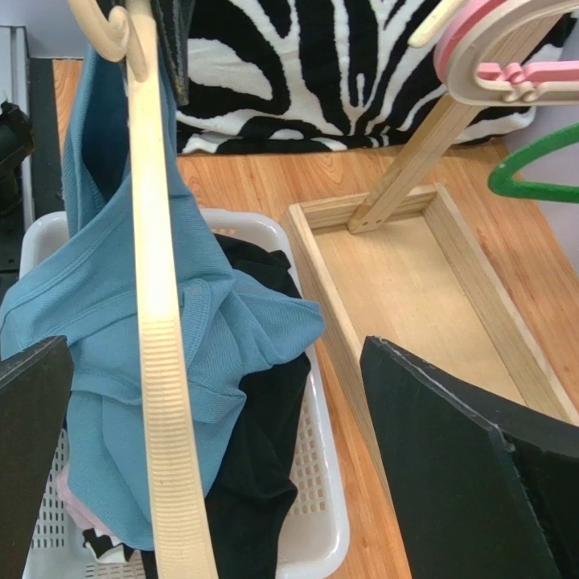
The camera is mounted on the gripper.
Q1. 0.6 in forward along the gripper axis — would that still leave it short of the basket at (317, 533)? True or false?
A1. True

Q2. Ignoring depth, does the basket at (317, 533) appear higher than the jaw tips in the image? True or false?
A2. False.

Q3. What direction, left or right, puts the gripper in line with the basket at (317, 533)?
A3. The answer is right.

